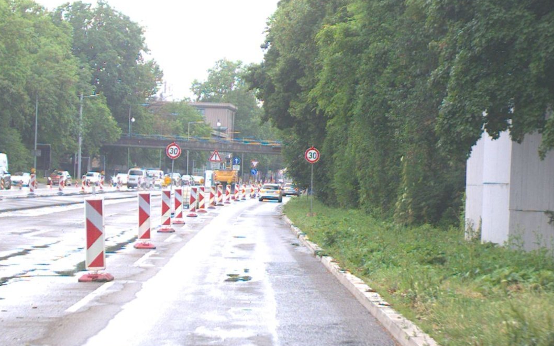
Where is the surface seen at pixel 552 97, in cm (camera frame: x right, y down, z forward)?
(435, -118, 2830)

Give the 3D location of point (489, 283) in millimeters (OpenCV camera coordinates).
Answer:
(2850, 1477, 24048)

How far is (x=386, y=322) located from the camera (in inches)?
786

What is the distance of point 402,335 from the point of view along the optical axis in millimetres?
18117

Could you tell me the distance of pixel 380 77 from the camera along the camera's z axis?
55803 millimetres

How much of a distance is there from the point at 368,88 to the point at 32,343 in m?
40.9

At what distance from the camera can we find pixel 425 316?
18.6m

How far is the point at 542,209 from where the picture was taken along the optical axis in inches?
1290

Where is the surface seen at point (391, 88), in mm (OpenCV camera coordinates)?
(3514, -2578, 55147)

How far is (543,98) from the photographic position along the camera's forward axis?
28384 millimetres

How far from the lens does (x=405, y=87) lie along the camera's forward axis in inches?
1823

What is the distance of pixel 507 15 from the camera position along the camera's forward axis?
2828 cm

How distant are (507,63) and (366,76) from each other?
91.3ft

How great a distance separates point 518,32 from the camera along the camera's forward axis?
28.2 metres
